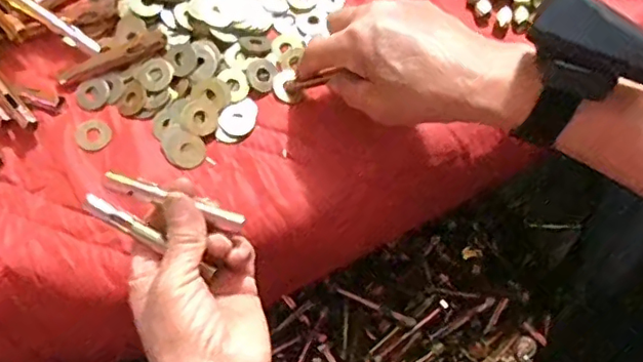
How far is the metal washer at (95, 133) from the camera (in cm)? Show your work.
Edges: (74, 135), (112, 135)
Real size ≈ 2.7 cm
Size in pixels = 112 - 74 = 38 px
Focal length ≈ 580 px
Distance = focal length · real size / size in pixels = 580 · 2.7 / 38 = 41.2 cm
